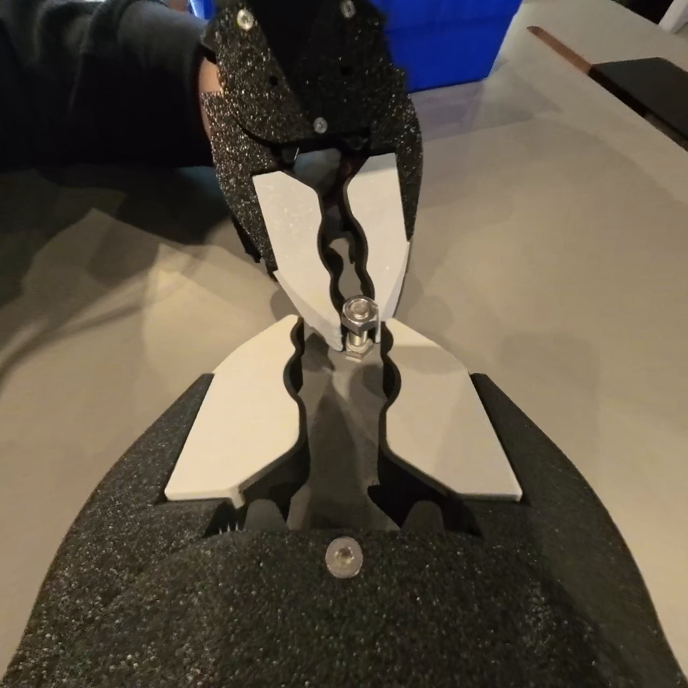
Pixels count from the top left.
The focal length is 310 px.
The estimated depth of the spot at (148, 462) from the camera is 6.7cm.
Of the spot at (540, 461) and the spot at (381, 219), the camera is farther from the spot at (381, 219).
The spot at (631, 141) lies at roughly 28.2cm from the camera.
